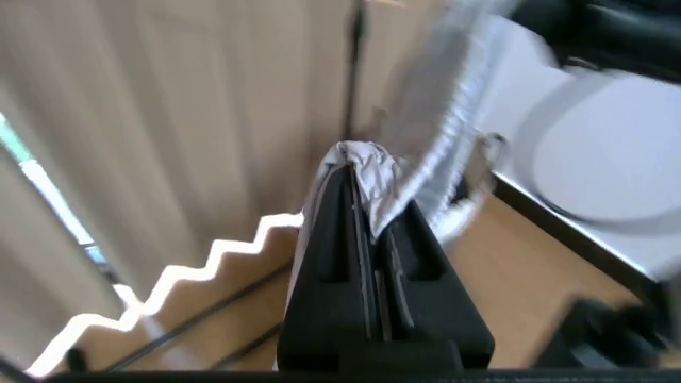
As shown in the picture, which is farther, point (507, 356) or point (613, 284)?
point (613, 284)

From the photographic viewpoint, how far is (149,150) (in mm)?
781

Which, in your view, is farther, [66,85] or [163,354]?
[163,354]

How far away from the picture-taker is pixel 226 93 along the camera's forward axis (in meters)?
0.81

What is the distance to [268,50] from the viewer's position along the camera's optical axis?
822mm

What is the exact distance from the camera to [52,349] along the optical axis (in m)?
0.93

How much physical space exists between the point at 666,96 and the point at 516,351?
86.6 centimetres

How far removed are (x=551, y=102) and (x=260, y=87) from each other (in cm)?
102.0

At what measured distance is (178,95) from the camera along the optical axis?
0.76 metres

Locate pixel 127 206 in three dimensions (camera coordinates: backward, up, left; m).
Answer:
(-0.855, -0.040, 0.520)

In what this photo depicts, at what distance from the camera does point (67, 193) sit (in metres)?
0.72

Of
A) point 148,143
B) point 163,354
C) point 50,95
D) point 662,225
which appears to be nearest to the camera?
point 50,95

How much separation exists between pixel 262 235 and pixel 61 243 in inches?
22.93

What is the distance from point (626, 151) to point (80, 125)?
1.52 m

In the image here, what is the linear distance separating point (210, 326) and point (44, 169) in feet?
1.95

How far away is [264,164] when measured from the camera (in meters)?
1.03

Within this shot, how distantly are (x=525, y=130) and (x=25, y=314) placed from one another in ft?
5.49

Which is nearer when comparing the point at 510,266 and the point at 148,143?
the point at 148,143

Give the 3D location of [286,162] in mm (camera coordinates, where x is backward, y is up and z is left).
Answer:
(-1081, 91, 154)

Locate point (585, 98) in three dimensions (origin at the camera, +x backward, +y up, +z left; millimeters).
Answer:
(-1128, 308, -830)

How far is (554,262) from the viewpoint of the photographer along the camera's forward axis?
1.31 meters

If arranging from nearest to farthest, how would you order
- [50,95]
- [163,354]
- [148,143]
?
[50,95], [148,143], [163,354]

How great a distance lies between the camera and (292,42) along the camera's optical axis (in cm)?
84.0
